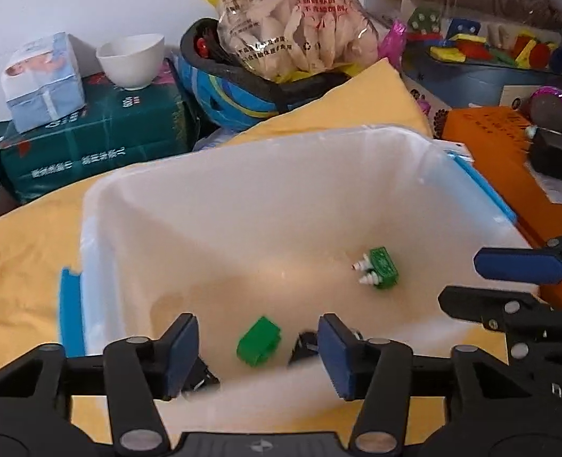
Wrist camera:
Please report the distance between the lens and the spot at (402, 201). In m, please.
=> Around 0.351m
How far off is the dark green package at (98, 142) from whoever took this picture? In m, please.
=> Around 0.460m
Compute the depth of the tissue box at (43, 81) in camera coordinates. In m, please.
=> Around 0.407m
